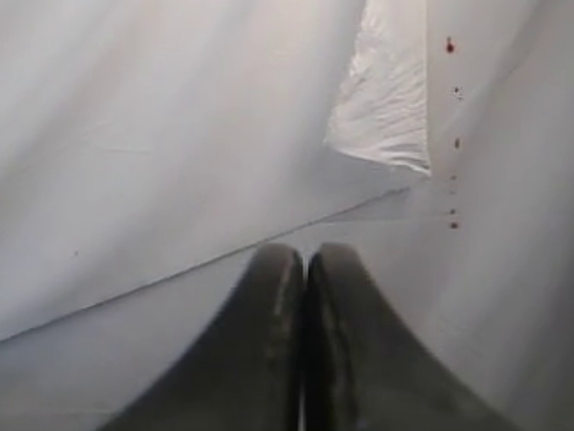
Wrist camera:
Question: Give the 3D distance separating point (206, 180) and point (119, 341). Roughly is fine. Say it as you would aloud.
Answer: twenty-six centimetres

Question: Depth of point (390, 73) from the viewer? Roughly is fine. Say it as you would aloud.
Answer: one hundred eighteen centimetres

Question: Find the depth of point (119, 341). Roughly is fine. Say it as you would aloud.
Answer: one hundred twenty-nine centimetres

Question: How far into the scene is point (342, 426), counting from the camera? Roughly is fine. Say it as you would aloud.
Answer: eight centimetres

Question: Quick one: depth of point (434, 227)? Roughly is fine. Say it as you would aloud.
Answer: one hundred twenty-six centimetres

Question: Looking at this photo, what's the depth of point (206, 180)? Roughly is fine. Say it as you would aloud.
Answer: one hundred twenty-four centimetres

